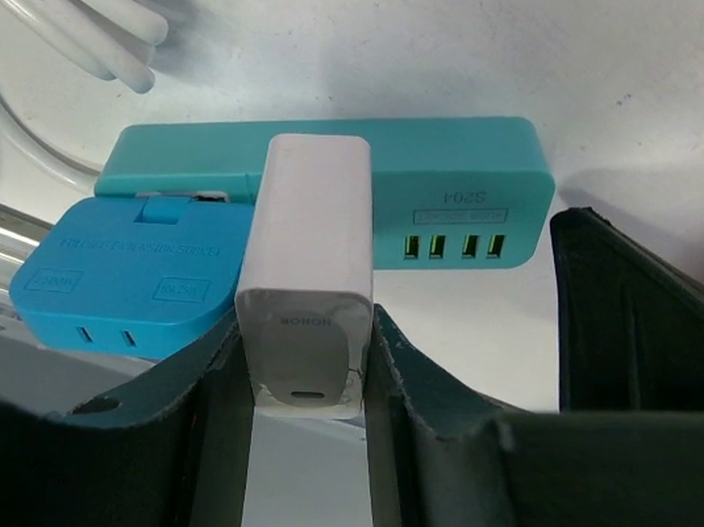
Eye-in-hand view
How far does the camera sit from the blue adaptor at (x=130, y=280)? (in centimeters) 14.1 centimeters
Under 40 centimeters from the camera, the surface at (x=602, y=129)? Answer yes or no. Yes
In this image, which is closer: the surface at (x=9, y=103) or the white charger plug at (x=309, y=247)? The white charger plug at (x=309, y=247)
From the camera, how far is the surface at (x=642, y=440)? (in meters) 0.034 meters
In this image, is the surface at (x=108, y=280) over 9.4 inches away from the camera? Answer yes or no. No
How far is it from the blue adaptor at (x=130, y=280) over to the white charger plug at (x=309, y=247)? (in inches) 2.3 inches
